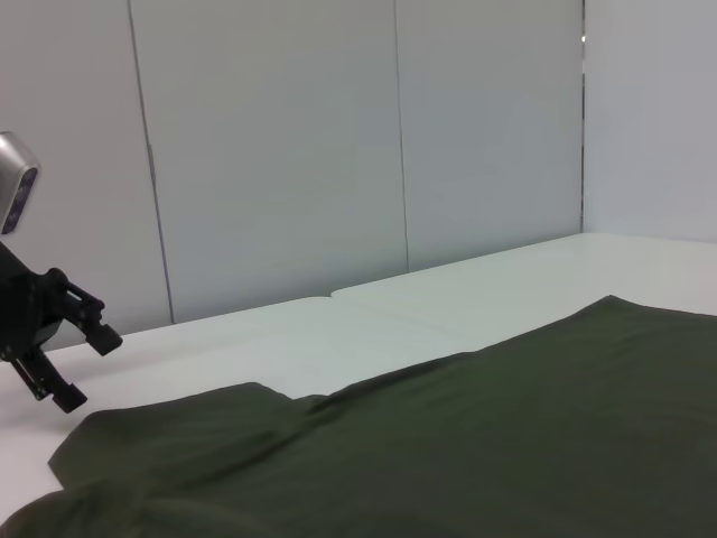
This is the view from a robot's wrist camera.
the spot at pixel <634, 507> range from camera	0.382 metres
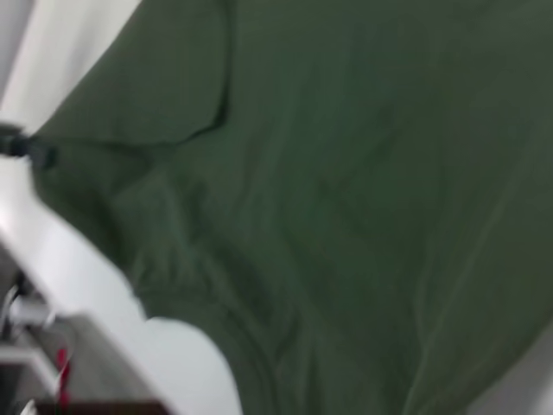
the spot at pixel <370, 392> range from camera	0.265 metres
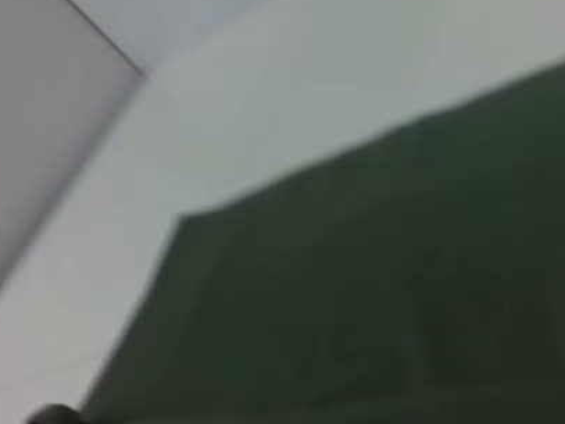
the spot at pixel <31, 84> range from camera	1.153 metres
